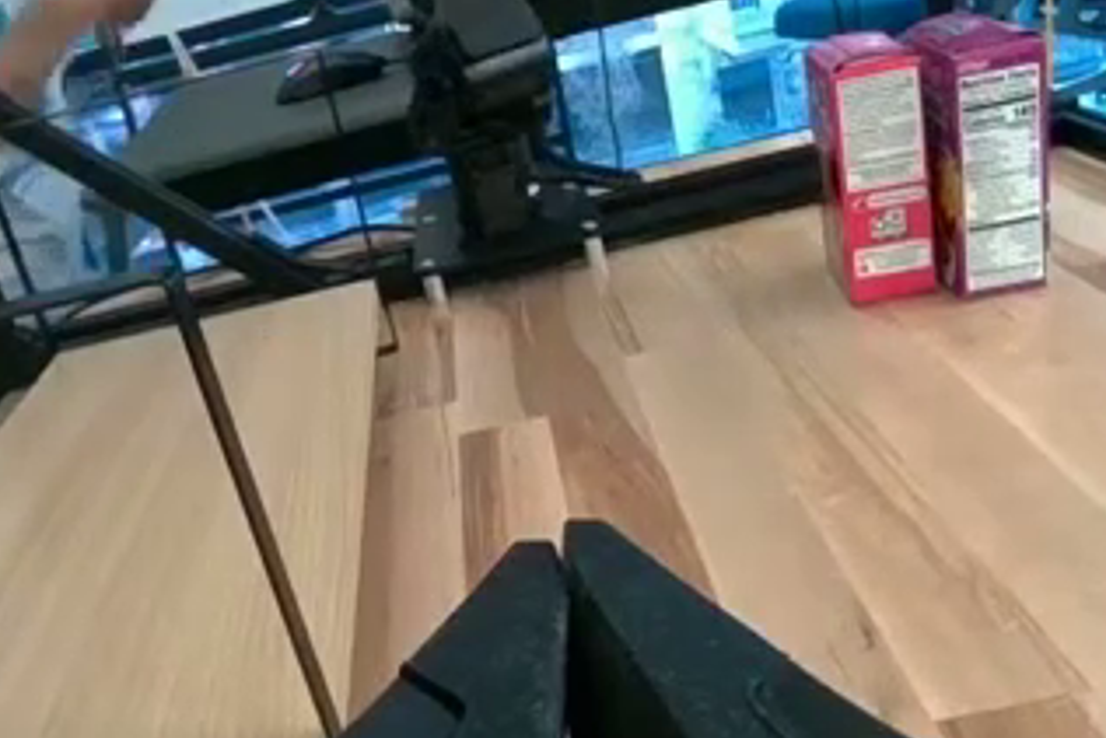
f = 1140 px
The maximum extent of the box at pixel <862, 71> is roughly 13cm.
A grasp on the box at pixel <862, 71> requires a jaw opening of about 5cm.
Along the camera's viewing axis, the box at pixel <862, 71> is 54cm out.
